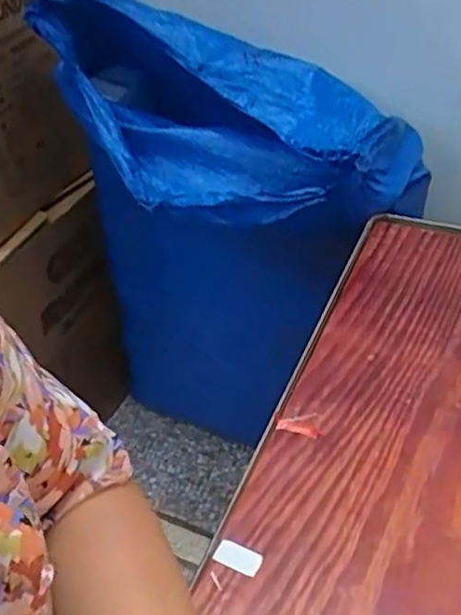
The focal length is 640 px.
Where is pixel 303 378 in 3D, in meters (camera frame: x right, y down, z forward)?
(0.063, 0.061, 0.552)

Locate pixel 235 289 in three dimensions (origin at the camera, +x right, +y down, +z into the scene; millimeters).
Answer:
(9, -29, 1041)

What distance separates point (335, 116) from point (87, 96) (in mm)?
310

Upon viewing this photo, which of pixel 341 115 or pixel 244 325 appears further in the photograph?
pixel 244 325

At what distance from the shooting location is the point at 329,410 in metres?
0.531

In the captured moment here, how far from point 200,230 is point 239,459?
1.712 ft

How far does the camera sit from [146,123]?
86.0cm

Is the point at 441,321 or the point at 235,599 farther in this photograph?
the point at 441,321

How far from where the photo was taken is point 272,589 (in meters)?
0.424

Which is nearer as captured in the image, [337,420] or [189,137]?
[337,420]

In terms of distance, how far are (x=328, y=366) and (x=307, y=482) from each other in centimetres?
11.9

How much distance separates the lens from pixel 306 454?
50.2 centimetres

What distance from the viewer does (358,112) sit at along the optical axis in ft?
2.366

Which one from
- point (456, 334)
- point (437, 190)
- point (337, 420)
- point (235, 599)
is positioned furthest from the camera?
point (437, 190)

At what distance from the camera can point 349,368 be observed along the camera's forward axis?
0.562 m

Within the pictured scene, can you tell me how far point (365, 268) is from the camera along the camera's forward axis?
679mm

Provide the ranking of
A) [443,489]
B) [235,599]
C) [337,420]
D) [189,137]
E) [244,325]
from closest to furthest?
[235,599] < [443,489] < [337,420] < [189,137] < [244,325]

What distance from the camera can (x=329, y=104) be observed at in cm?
75.9

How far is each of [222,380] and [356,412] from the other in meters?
0.710

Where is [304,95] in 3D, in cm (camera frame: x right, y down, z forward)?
(8.9, -25.2, 76.9)

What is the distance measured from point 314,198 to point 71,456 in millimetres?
432

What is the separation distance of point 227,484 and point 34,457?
96.7 cm

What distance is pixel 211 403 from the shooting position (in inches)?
50.78
